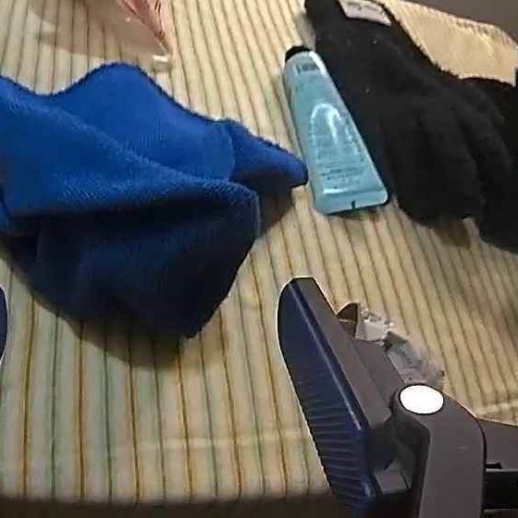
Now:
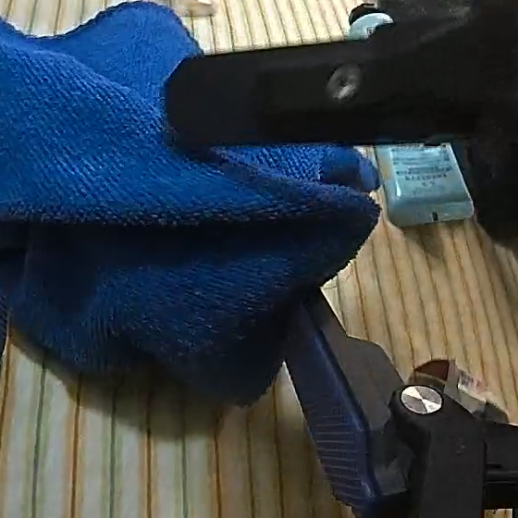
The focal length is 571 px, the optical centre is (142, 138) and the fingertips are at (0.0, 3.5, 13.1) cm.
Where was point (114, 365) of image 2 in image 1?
[102, 310]
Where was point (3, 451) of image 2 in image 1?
[31, 367]
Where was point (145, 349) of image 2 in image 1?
[123, 297]
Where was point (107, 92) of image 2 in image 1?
[91, 131]
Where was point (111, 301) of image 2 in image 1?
[98, 266]
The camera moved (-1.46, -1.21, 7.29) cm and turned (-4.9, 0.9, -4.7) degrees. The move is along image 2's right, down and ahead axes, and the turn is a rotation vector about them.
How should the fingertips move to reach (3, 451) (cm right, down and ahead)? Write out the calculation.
Same point in image 1: (31, 367)
Lens distortion: too large to triangulate
Depth ~ 11.2 cm
Right of the camera ~ -3.2 cm
Down from the camera ~ 7.1 cm
From the fingertips = (right, down, depth) - fingertips = (-3.2, 7.1, 11.2) - (0.0, 3.5, 13.1) = (-3.2, 3.6, -1.9) cm
Would the fingertips close on that exact spot? no
